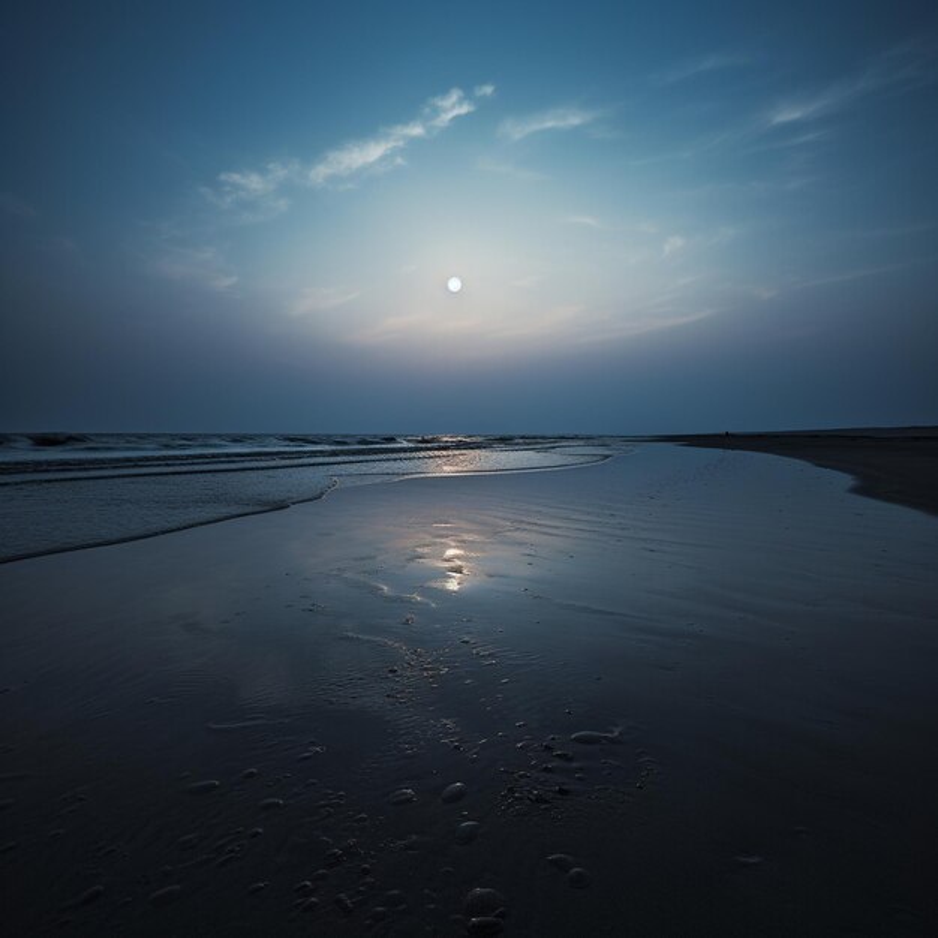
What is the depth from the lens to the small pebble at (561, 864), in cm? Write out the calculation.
Edge pixels: (546, 857), (576, 867)
Actual size across the view: about 12.5 cm
Apparent size = sqrt((576 - 546)^2 + (867 - 857)^2) = 32 px
Focal length: about 520 px
Distance = focal length * actual size / apparent size = 520 * 12.5 / 32 = 203.1 cm
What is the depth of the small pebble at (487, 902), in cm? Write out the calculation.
Edge pixels: (464, 902), (504, 903)
Actual size across the view: about 14.6 cm
Apparent size = sqrt((504 - 464)^2 + (903 - 902)^2) = 40 px
Distance = focal length * actual size / apparent size = 520 * 14.6 / 40 = 189.8 cm
